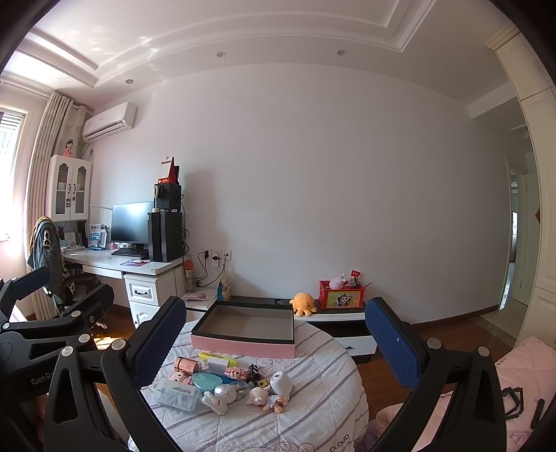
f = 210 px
Tell me how far it is between point (328, 326) and point (279, 378). Tell me briefly. Measured in 3D, the distance from point (328, 326) to point (279, 378) is 1.12 meters.
Tell me how far it is between point (368, 338) and point (253, 124). Tell me briefly. Measured in 3D, the distance from point (368, 338) to point (253, 124) is 1.91 meters.
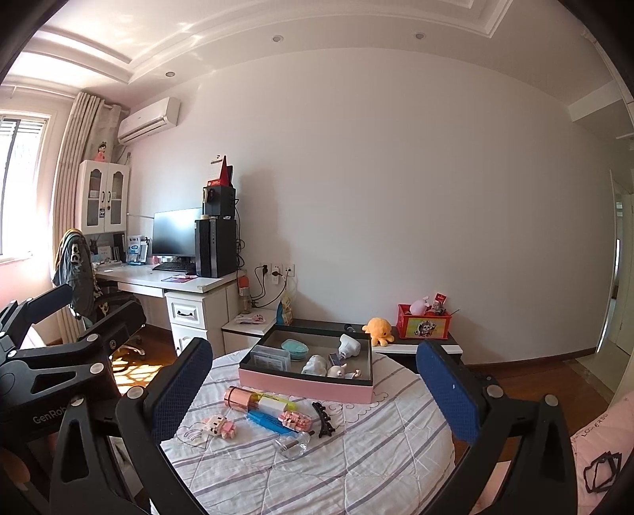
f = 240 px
Tell me how far it is between point (120, 229) and point (350, 144). Tell me briefly. Measured in 3D, the distance from point (120, 229) to point (350, 144) is 2.27 meters.
Tell me how far it is between point (216, 329) and point (377, 160). Tell me briefly. Measured in 3D, the distance from point (216, 329) to point (377, 160) is 1.49 meters.
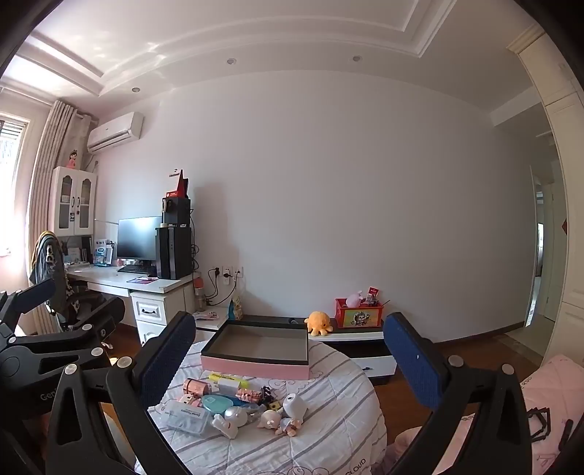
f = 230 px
Tell me how far it is between point (200, 261) and point (135, 262). Tell me briefly. Measured in 3D, the distance from point (200, 261) to point (135, 262) is 0.66 meters.
Tell me how far it is between point (432, 227) and point (202, 252). Tell me briefly. Measured in 3D, the distance from point (432, 227) to point (202, 252) is 1.93 meters.
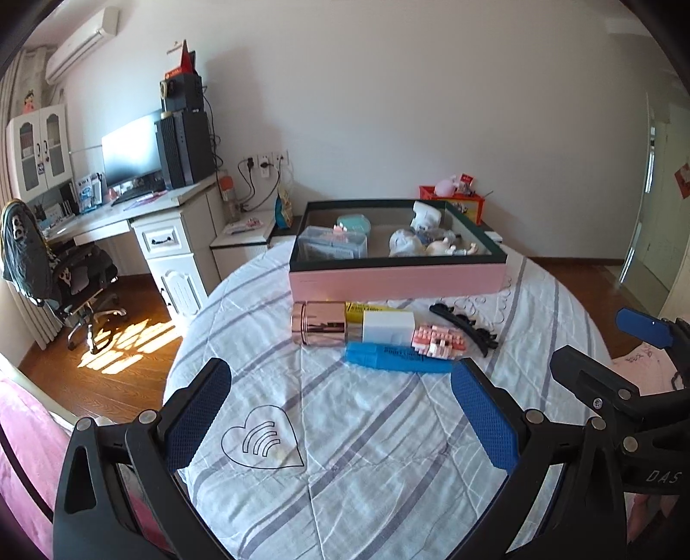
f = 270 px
Tell me how far it is between point (446, 446) and point (305, 172). Tell me briefly. Measured in 3D, the distance from point (446, 446) to point (305, 172) is 1.41 meters.
Tell me how far it is between point (513, 421) and point (497, 448). Tell me briefly. Measured in 3D, the distance from point (513, 421) to point (497, 448) is 0.01 meters.
